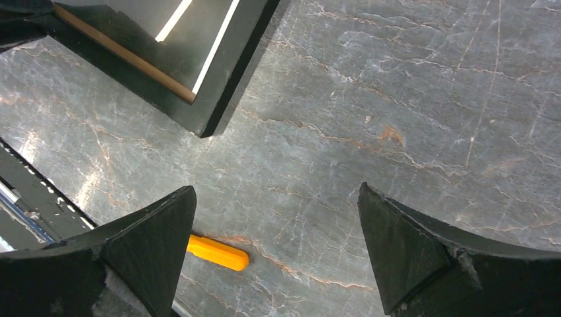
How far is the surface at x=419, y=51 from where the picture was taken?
approx. 20.0 cm
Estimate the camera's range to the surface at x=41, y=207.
approx. 33.8 cm
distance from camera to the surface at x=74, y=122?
approx. 30.0 cm
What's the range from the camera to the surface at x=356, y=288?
approx. 24.6 cm
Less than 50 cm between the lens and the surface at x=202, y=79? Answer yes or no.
yes
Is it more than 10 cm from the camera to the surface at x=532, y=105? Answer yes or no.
yes
